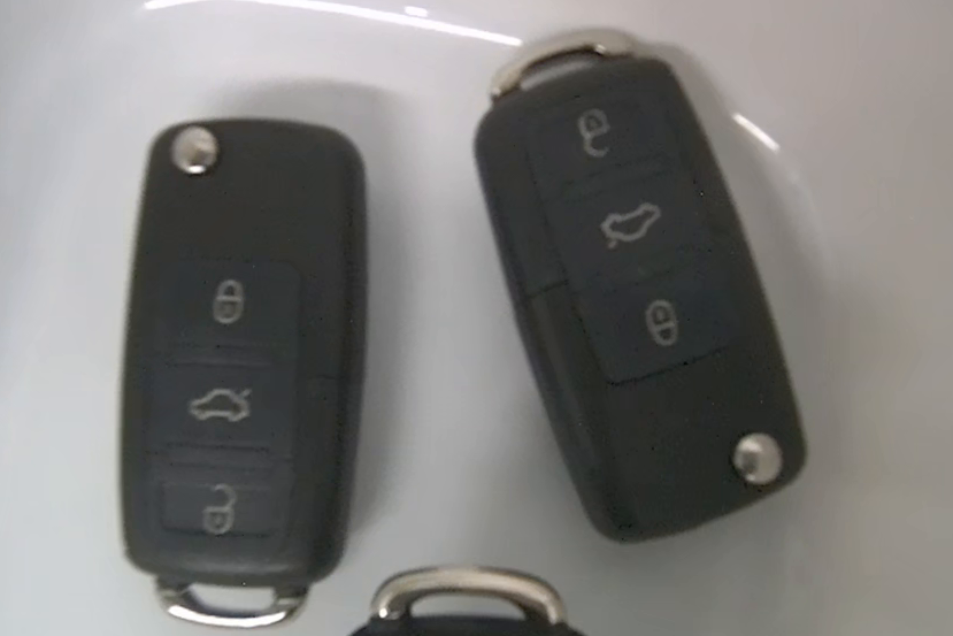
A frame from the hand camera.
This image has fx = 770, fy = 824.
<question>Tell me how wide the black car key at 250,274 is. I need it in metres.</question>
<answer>approximately 0.033 m</answer>
